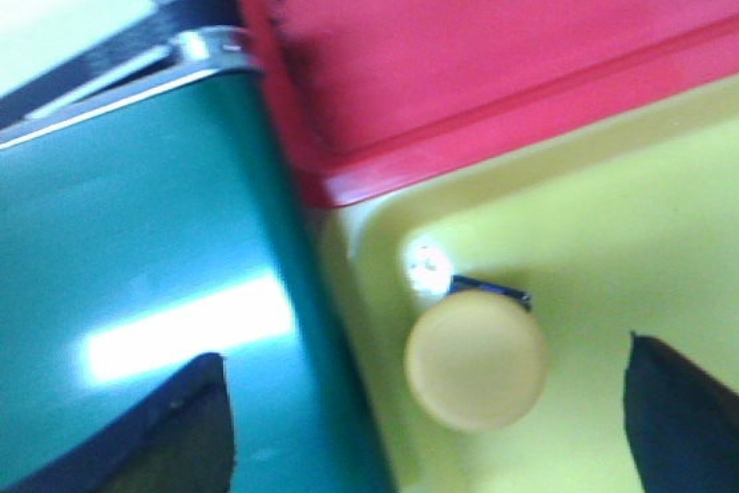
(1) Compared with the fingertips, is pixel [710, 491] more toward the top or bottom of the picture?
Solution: bottom
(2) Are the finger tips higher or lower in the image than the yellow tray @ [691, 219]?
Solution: lower
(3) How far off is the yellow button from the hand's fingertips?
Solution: 5.9cm
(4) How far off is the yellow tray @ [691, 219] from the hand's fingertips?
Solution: 16.4cm
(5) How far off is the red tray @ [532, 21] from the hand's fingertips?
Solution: 17.6cm
